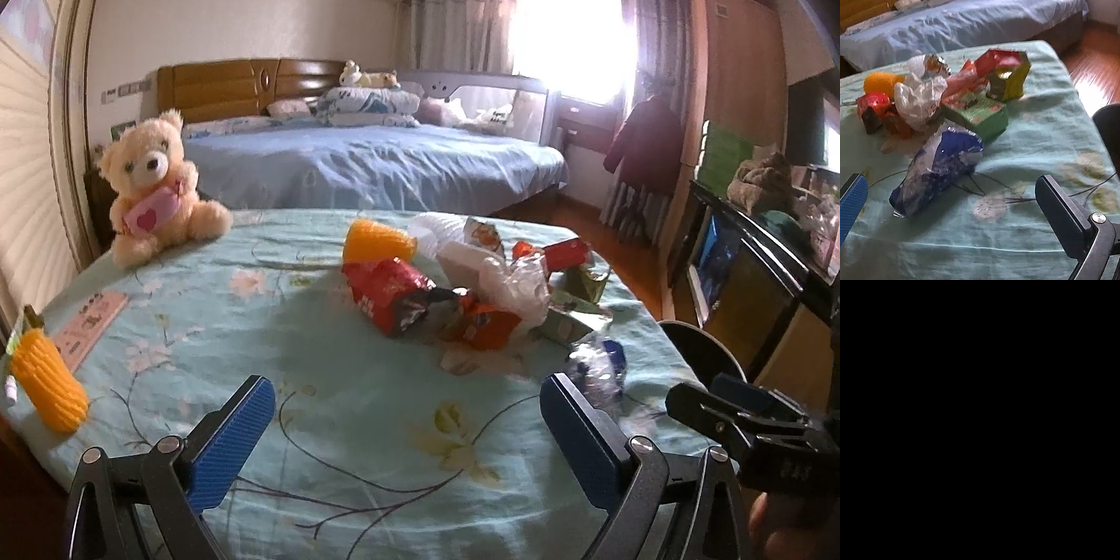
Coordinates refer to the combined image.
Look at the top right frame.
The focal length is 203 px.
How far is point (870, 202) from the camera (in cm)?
20.2
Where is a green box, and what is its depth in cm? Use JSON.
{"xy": [976, 115], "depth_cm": 23.7}
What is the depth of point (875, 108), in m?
0.275
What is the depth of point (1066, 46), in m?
1.354
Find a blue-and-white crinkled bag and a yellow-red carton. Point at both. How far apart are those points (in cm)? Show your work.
Blue-and-white crinkled bag: at (939, 167), depth ≈ 17.4 cm
Yellow-red carton: at (1008, 74), depth ≈ 26.9 cm
Offset across the image ≈ 13.8 cm
Depth offset = 26.9 - 17.4 = 9.5 cm
Total distance = √(offset across the image² + depth offset²) = √(13.8² + 9.5²) = 16.8 cm
